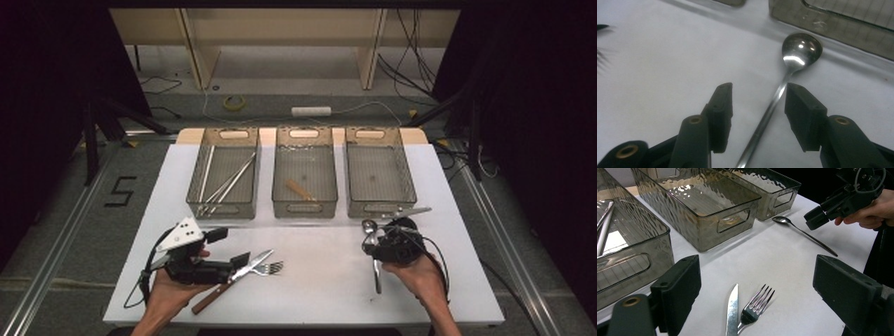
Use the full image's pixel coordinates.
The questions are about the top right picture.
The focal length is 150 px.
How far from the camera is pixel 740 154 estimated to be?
13.3 cm

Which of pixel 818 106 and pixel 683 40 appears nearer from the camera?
pixel 818 106

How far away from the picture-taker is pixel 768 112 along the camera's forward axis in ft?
0.46

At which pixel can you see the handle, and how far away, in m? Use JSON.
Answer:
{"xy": [768, 113], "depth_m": 0.140}

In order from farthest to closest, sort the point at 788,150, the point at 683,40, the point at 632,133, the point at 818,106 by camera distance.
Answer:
the point at 683,40, the point at 632,133, the point at 788,150, the point at 818,106

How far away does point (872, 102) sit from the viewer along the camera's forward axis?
0.13 meters

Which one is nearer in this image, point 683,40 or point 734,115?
point 734,115

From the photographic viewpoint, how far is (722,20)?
17.9 centimetres

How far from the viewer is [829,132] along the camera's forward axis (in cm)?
6.3

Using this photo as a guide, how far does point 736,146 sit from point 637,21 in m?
0.20

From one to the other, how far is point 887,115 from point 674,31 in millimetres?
232

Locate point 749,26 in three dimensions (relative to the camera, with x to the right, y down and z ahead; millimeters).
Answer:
(5, -64, 171)

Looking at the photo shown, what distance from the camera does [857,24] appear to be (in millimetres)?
120

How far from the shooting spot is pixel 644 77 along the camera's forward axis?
0.17 meters

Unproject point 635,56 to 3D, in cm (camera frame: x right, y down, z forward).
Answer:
(-13.3, -3.4, 18.3)

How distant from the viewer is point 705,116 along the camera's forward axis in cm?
7.0

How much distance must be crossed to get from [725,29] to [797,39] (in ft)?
0.27

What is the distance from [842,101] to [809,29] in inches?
3.00
